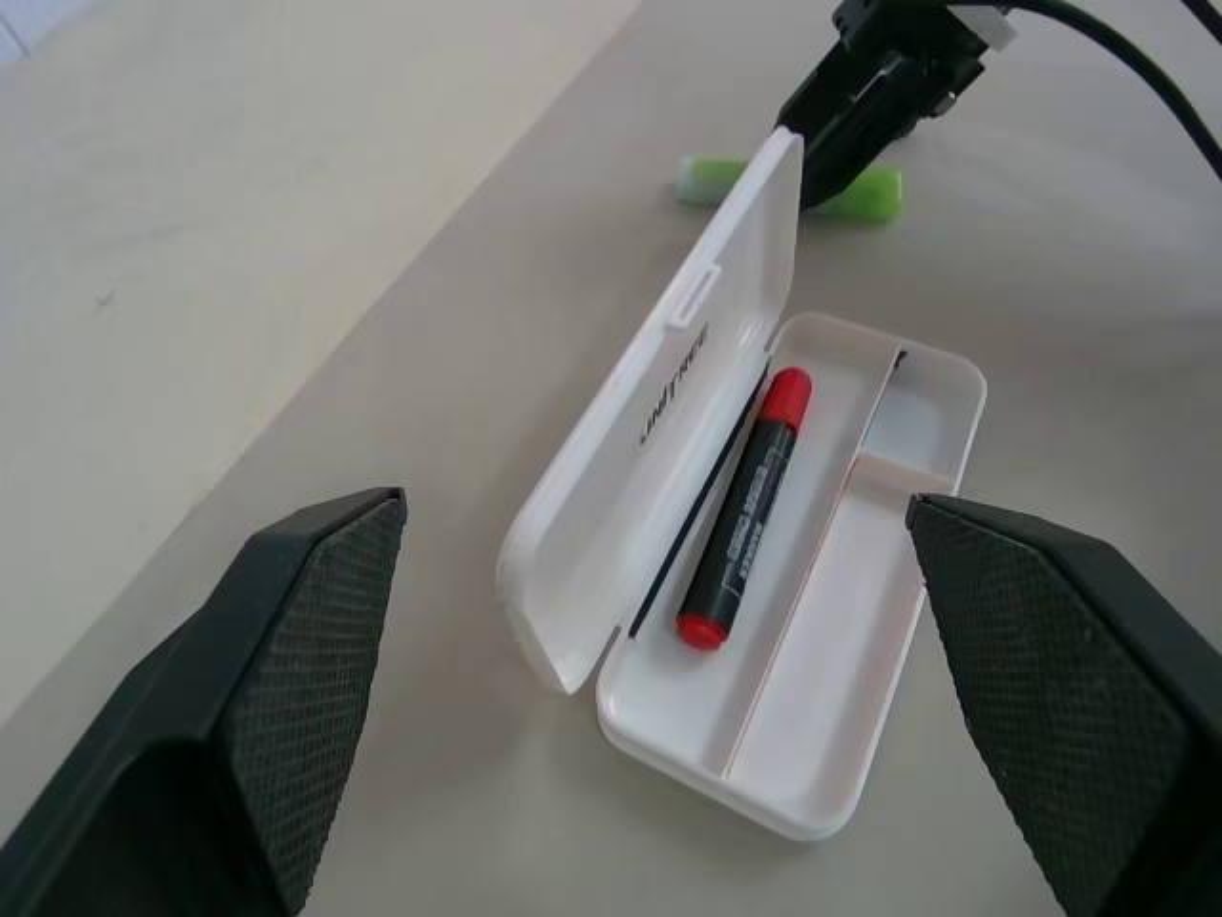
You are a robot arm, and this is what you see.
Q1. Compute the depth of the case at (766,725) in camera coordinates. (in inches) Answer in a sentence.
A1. The case at (766,725) sits 9.7 inches from the camera.

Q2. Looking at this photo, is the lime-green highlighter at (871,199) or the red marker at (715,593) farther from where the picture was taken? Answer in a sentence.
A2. When the lime-green highlighter at (871,199) and the red marker at (715,593) are compared by camera distance, the farther is the lime-green highlighter.

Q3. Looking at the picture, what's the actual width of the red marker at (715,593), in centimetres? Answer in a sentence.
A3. A grasp on the red marker at (715,593) requires a jaw opening of about 1.7 centimetres.

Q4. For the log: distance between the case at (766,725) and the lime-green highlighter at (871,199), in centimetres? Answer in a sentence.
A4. The Euclidean distance from the case at (766,725) to the lime-green highlighter at (871,199) measures 25.8 centimetres.

